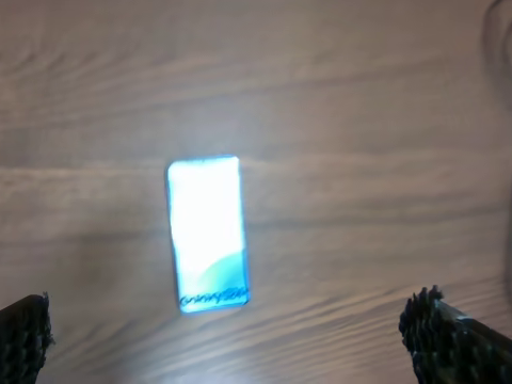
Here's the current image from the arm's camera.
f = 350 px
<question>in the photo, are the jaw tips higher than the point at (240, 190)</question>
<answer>No.</answer>
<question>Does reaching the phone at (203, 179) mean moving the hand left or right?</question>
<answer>That's left.</answer>
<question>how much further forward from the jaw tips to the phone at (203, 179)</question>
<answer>It's 274 millimeters.</answer>
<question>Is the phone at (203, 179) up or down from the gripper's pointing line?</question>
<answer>Go down.</answer>
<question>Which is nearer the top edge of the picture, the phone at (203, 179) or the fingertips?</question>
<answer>The phone at (203, 179) is nearer the top of the picture than the fingertips.</answer>
